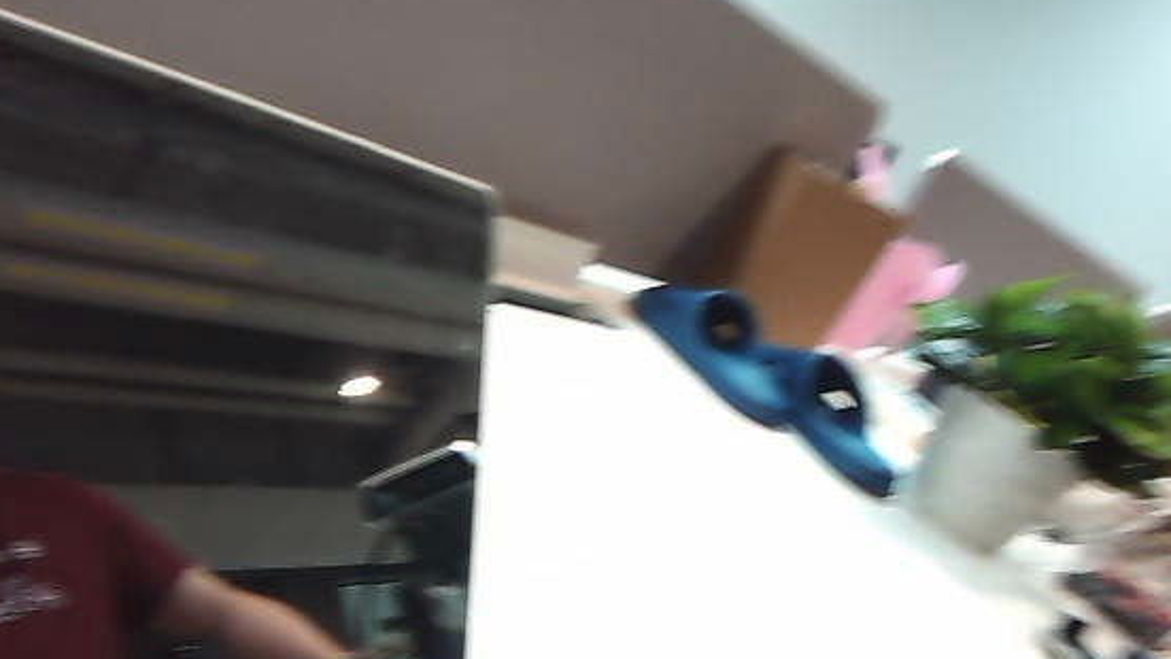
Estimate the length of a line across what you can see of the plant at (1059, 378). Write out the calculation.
Real size ≈ 13.3 cm
Edge pixels: (1031, 426), (1108, 296)
Size in the image = √((1108 − 1031)² + (426 − 296)²) = 151 px
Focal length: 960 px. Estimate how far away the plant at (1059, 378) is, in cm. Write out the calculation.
Depth = focal length × real size ÷ size in the image = 960 × 13.3 ÷ 151 = 84.6 cm
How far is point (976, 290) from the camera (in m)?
1.557
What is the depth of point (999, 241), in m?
1.515
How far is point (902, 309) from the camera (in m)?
1.321
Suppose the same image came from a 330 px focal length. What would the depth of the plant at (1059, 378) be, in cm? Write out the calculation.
Depth = focal length × real size ÷ size in the image = 330 × 13.3 ÷ 151 = 29.1 cm
